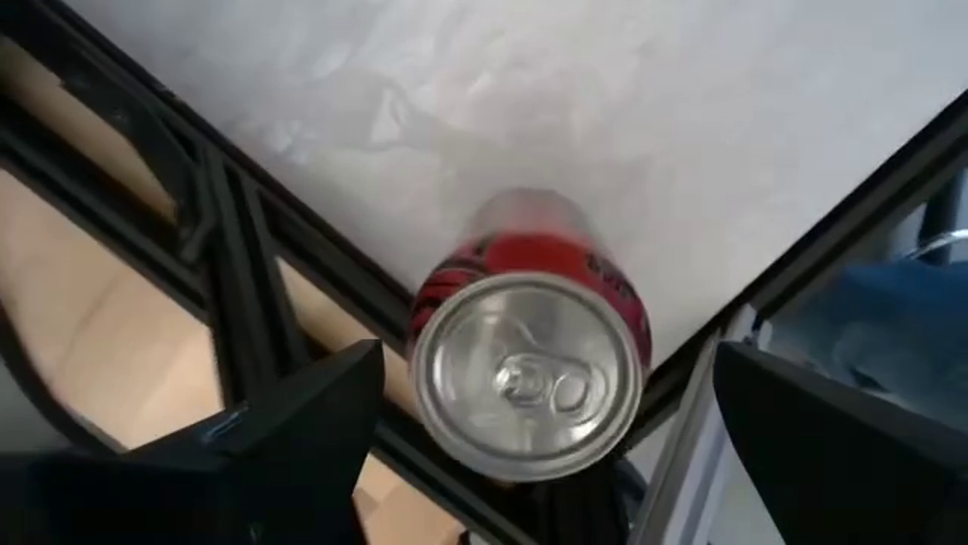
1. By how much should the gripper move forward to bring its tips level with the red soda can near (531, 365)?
1.1cm
